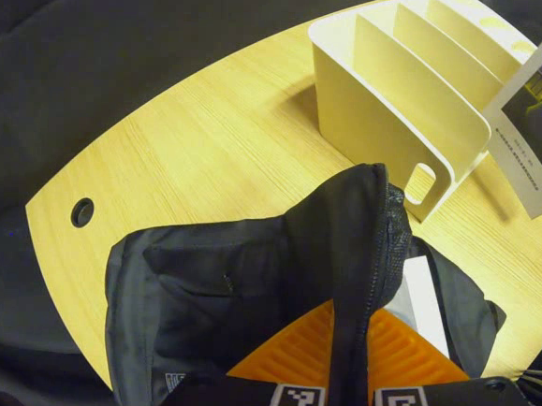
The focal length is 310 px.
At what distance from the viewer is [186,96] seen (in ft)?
1.755

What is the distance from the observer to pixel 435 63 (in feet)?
1.052

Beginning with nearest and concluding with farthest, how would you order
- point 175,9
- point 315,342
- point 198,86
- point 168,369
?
point 315,342 → point 168,369 → point 175,9 → point 198,86

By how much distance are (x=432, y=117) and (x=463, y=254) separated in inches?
8.13

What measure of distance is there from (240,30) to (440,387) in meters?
0.631

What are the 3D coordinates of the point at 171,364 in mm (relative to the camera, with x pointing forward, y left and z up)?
(279, 124, -201)

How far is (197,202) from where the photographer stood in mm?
431

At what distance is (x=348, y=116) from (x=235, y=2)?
1.132ft

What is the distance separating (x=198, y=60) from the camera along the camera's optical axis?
0.517 metres

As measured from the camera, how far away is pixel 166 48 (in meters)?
0.444

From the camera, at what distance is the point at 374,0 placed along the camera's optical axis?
56.3 cm

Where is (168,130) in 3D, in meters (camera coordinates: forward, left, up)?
(0.507, 0.192, 0.142)

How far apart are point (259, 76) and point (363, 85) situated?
318mm

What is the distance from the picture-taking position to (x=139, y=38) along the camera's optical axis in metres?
0.392

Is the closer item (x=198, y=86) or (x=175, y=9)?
(x=175, y=9)

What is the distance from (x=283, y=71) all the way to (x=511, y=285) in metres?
0.557

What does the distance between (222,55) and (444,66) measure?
426 millimetres

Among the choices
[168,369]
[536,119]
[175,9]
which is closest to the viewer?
[536,119]

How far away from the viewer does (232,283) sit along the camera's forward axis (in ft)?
1.069

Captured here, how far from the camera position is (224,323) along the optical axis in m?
0.307

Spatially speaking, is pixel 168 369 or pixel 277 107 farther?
pixel 277 107

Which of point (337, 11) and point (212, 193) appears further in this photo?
point (337, 11)

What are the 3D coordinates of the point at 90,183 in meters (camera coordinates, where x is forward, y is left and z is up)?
(0.497, 0.351, 0.035)
